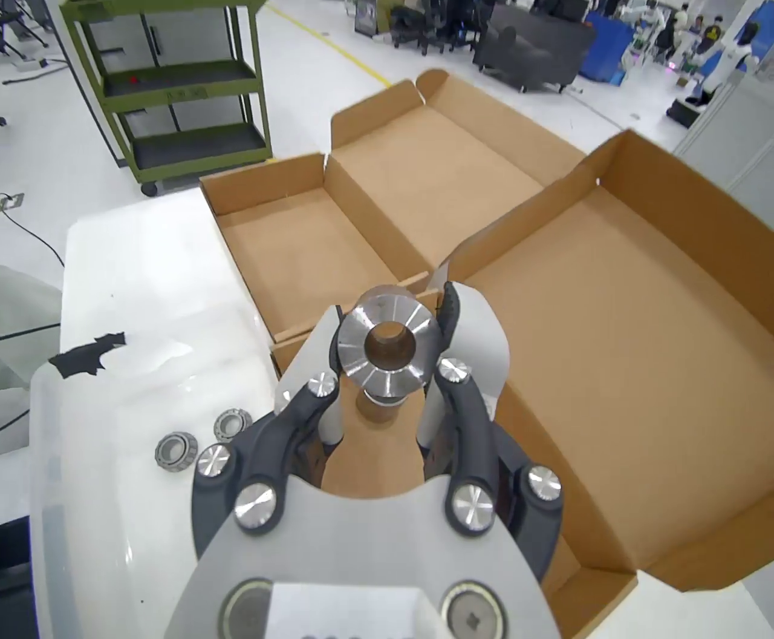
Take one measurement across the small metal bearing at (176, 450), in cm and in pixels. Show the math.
Physical span: about 3.7 cm
Endpoints: (176, 432), (176, 471)
Span in pixels = 471 - 432 = 39 px
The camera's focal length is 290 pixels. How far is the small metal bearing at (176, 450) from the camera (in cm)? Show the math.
Distance from the camera = focal length * physical span / span in pixels = 290 * 3.7 / 39 = 27.5 cm
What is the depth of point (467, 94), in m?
0.459
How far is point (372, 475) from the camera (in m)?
0.296
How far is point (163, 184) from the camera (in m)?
1.402
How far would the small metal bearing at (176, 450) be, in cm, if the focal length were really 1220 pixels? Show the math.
Distance from the camera = focal length * physical span / span in pixels = 1220 * 3.7 / 39 = 115.7 cm
